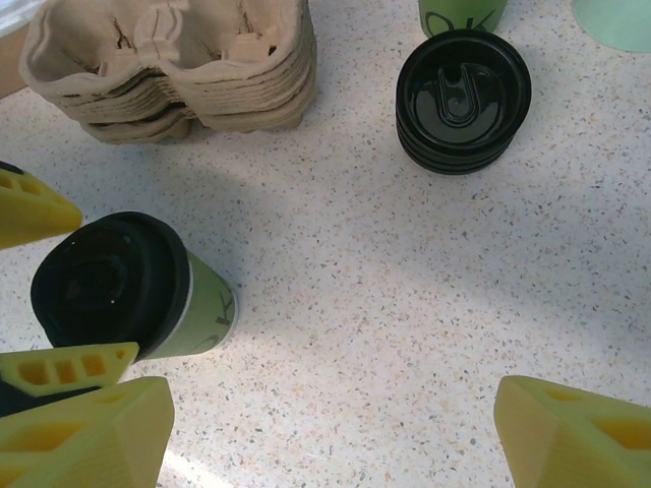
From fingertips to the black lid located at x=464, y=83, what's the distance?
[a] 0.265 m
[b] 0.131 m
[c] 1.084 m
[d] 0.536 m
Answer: a
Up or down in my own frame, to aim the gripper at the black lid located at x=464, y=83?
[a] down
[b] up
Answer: b
